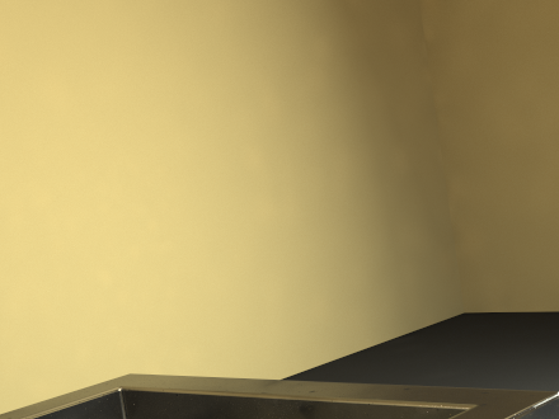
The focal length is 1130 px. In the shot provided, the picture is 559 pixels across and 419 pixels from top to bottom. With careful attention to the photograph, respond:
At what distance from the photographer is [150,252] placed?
534 cm

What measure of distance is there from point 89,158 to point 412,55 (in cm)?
243

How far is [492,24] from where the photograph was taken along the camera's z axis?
21.4 feet

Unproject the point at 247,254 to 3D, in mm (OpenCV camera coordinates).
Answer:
(-161, 230, 5755)

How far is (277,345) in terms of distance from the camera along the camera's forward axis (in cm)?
585

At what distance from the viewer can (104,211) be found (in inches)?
204

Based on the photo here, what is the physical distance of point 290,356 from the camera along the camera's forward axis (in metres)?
5.91

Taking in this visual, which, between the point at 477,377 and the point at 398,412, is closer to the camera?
the point at 398,412

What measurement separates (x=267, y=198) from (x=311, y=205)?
328 millimetres

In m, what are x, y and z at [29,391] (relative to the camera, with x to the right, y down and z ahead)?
(-1.05, 0.77, 4.86)

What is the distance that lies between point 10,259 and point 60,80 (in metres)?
0.83

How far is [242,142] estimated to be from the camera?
228 inches

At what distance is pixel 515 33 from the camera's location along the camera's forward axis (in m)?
6.41

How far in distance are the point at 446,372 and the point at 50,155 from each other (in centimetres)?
209

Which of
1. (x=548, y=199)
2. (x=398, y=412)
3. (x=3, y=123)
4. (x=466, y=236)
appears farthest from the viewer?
(x=466, y=236)

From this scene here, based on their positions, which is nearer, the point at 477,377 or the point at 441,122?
the point at 477,377

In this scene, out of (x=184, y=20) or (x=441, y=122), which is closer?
(x=184, y=20)

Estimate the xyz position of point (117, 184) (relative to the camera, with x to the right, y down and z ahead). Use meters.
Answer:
(-0.73, -0.11, 5.24)

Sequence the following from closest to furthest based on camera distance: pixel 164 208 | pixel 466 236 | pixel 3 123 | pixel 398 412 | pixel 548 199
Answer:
pixel 398 412, pixel 3 123, pixel 164 208, pixel 548 199, pixel 466 236

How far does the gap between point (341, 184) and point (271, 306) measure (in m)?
0.86

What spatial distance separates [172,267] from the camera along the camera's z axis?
5422 millimetres

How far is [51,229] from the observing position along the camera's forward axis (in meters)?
4.99

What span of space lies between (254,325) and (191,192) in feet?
2.53
